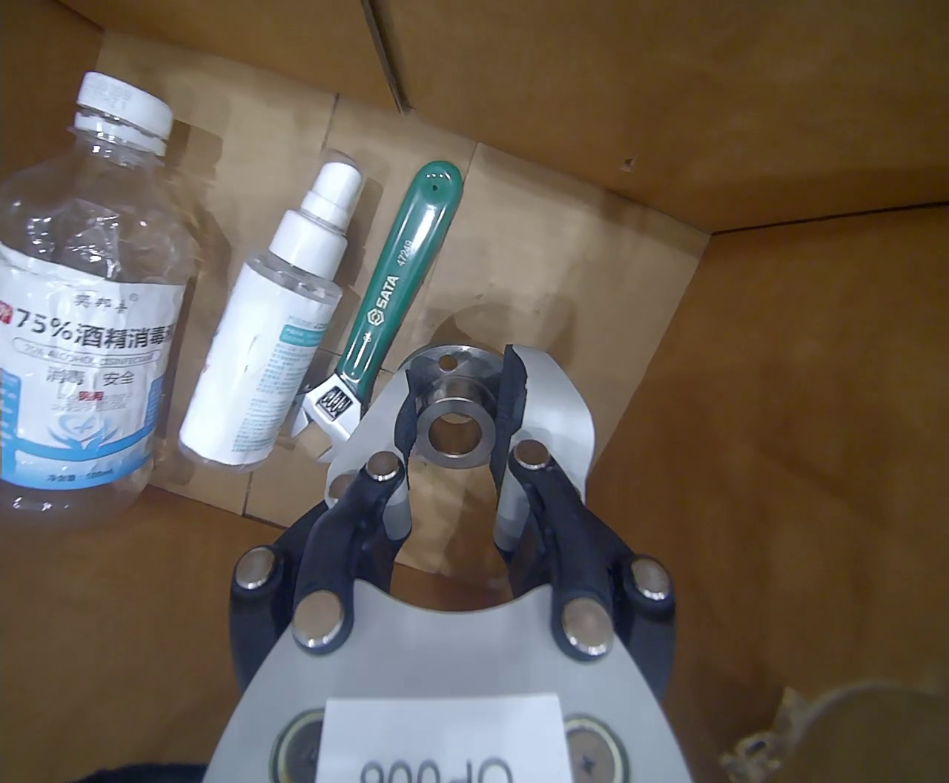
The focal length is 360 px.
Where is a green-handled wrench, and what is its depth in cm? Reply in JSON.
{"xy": [400, 275], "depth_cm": 15.5}
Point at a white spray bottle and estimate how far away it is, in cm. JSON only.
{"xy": [268, 342], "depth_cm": 13.6}
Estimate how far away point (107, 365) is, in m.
0.13
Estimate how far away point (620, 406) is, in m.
0.17
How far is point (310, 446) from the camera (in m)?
0.19
